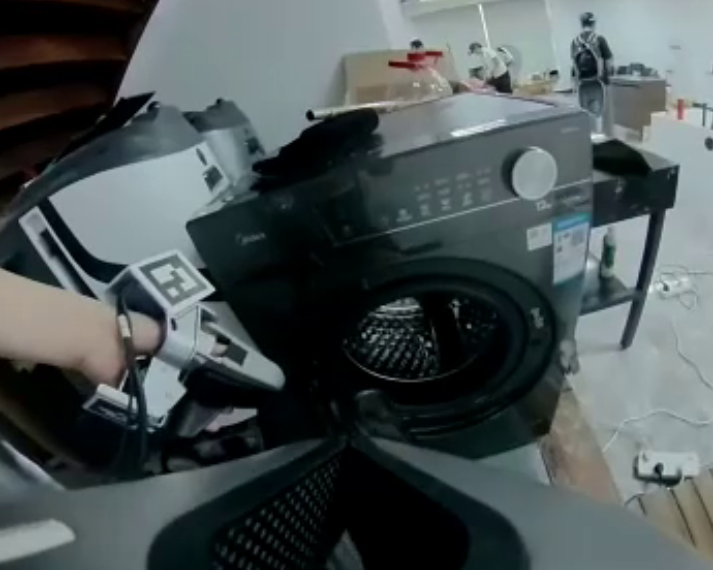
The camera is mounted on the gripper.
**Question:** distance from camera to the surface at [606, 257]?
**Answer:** about 40.5 inches

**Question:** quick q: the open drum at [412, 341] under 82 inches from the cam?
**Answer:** yes

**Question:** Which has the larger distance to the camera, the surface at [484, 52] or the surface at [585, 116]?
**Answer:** the surface at [484, 52]

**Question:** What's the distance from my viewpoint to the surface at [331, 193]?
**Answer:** about 15.0 inches

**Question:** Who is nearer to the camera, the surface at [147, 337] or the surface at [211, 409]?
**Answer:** the surface at [147, 337]

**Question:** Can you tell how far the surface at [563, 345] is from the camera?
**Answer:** about 21.0 inches

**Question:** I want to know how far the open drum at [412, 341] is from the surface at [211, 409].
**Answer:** about 28.2 inches

